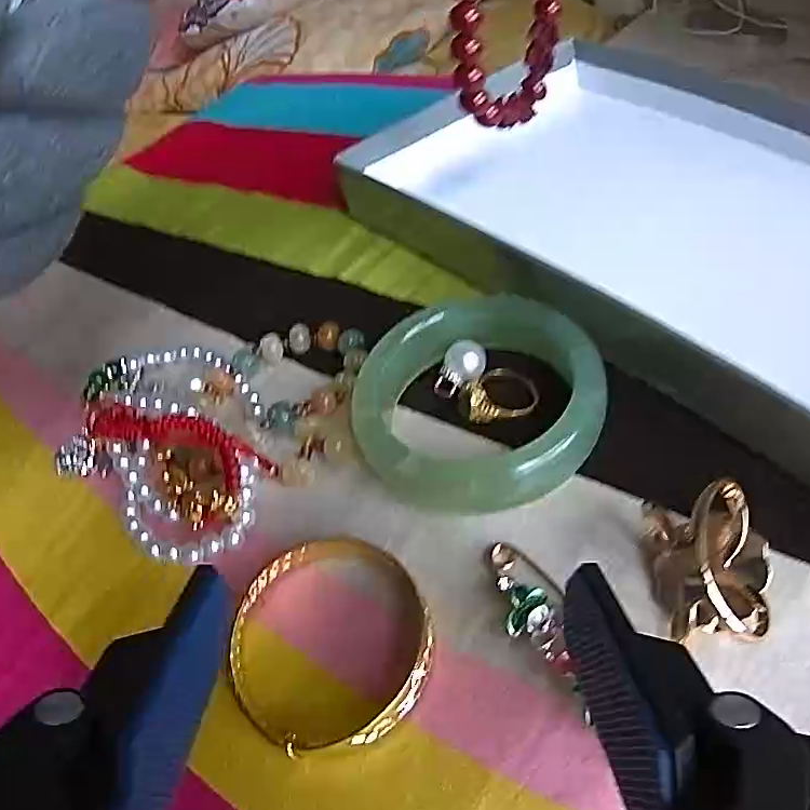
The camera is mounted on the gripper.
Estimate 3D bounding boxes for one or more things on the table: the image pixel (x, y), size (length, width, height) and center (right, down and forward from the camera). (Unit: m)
1. green jade bangle: [534, 470], [0.075, 0.075, 0.018], [0.023, 0.001, 0.202] m

